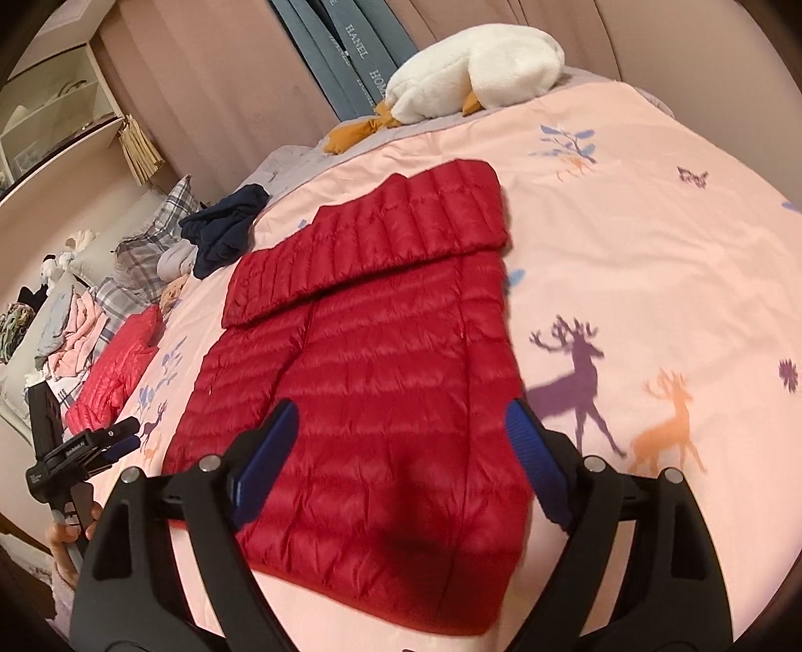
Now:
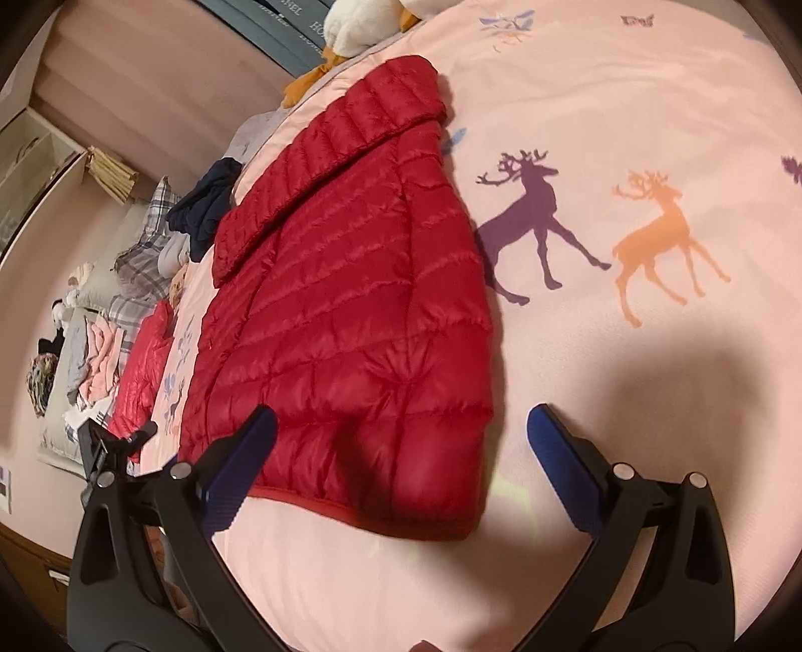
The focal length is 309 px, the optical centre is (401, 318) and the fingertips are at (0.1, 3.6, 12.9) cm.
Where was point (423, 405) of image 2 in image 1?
[473, 547]
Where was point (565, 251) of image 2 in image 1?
[596, 436]
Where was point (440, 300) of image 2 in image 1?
[496, 464]
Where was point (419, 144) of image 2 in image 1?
[485, 283]
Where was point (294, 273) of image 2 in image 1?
[338, 374]
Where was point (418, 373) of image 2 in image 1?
[471, 522]
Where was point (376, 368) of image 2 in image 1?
[436, 510]
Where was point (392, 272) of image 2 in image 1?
[450, 421]
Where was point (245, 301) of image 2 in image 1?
[269, 374]
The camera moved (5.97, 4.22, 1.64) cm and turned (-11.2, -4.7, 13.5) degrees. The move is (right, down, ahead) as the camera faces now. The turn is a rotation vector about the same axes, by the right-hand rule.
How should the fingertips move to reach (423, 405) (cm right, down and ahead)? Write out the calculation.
Same point in image 1: (473, 547)
Lens distortion: too large to triangulate
Depth ≈ 11.6 cm
Right of the camera = (x - centre x) * depth / focal length = (423 - 401) * 11.6 / 309 = 0.8 cm
Down from the camera = (y - centre y) * depth / focal length = (405 - 318) * 11.6 / 309 = 3.3 cm
From the fingertips = (right, down, depth) - fingertips = (0.8, 3.3, 11.6) - (0.1, 3.6, 12.9) = (0.7, -0.3, -1.3) cm
Is that point where the fingertips would close? yes
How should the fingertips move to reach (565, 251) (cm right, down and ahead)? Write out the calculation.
Same point in image 1: (596, 436)
Lens distortion: too large to triangulate
Depth ≈ 12.8 cm
Right of the camera ≈ 7.7 cm
Down from the camera ≈ -3.2 cm
From the fingertips = (right, down, depth) - fingertips = (7.7, -3.2, 12.8) - (0.1, 3.6, 12.9) = (7.6, -6.8, -0.1) cm
Is that point where the fingertips would close? no
